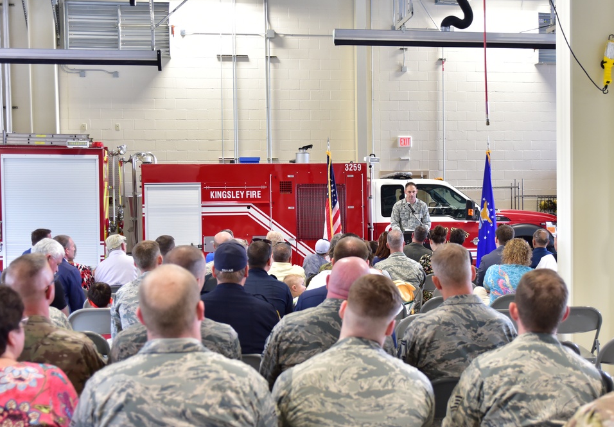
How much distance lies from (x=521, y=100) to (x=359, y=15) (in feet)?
14.8

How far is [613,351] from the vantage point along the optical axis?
3892mm

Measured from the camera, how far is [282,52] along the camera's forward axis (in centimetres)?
1499

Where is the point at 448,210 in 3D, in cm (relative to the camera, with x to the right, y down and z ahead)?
(268, -6, 1218)

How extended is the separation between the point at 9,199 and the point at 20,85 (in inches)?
145

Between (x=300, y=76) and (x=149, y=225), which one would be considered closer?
(x=149, y=225)

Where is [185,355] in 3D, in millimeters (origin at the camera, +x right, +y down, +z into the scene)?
(-409, 480, 2169)

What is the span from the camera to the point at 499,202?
51.5 feet

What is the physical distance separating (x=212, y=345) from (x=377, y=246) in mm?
6409

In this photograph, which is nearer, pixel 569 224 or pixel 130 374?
pixel 130 374

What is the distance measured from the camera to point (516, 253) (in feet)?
18.5

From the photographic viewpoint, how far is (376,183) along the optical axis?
12294mm

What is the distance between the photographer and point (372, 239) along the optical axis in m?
12.4

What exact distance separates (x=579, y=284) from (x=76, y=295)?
4.92 m

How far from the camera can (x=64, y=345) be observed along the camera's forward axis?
111 inches

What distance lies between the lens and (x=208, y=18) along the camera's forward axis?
1472 centimetres

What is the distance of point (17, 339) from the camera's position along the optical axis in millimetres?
2311

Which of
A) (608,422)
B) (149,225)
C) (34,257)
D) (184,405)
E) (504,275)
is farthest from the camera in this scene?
(149,225)

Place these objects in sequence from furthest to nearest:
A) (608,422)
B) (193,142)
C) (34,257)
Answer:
(193,142)
(34,257)
(608,422)

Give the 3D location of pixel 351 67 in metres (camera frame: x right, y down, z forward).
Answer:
(1.06, -3.45, 15.24)

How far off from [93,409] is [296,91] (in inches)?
528

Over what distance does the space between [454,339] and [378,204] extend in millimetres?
9095

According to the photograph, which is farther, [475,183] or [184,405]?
[475,183]
